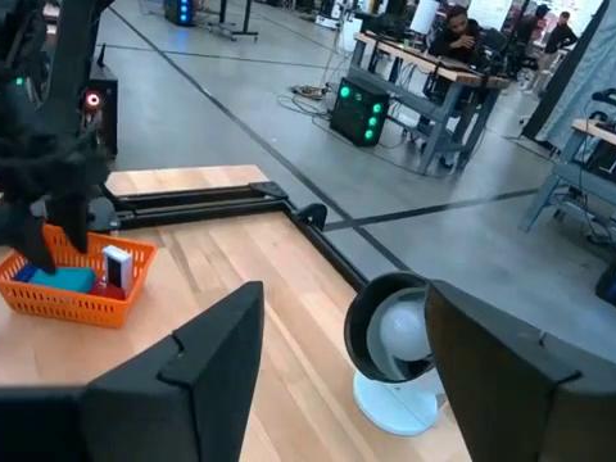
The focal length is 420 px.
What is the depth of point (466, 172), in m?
3.81
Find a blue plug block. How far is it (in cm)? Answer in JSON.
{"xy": [73, 280], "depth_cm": 49.1}
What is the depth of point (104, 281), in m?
0.52
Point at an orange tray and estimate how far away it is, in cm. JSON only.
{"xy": [39, 300], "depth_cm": 46.3}
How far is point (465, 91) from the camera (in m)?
3.35
